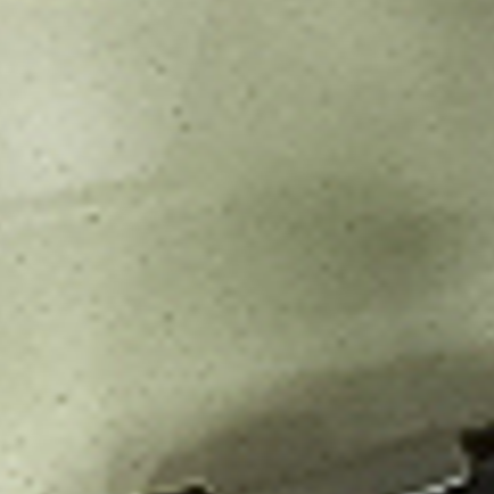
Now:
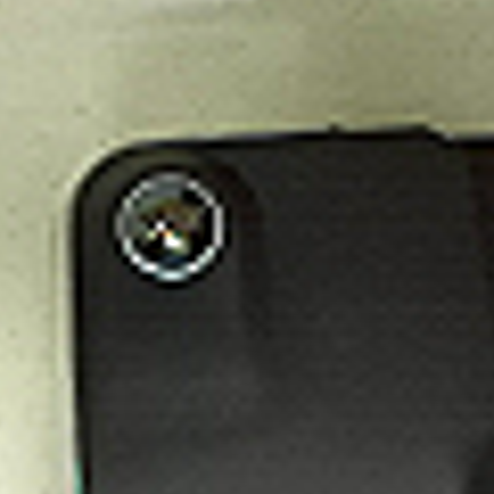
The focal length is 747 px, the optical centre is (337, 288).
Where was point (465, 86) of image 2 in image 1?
[459, 298]
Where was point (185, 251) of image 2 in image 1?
out of view
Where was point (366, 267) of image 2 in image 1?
out of view
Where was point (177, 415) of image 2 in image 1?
out of view
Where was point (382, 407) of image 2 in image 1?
out of view
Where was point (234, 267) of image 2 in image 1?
out of view
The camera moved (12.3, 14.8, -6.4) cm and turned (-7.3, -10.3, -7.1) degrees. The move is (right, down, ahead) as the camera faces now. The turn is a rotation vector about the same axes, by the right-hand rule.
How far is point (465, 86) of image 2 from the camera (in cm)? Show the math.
In image 1: (459, 298)
Lens distortion: small
With the camera's turn undone = (459, 298) rotated by (7.3, 10.3, 7.1) degrees = (607, 225)
Shift in x = 607 - 465 = 142 px
Pixels from centre = 607 - 337 = 270 px
Depth = (focal length * move right - pixels from centre * move ahead) / shift = (747 * 12.3 - 270 * (-6.4)) / 142 = (9188.1 - (-1728)) / 142 = 10916.1 / 142 = 76.9 cm
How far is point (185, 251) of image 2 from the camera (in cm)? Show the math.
In image 1: out of view, so can't triangulate
Depth: about 38.5 cm
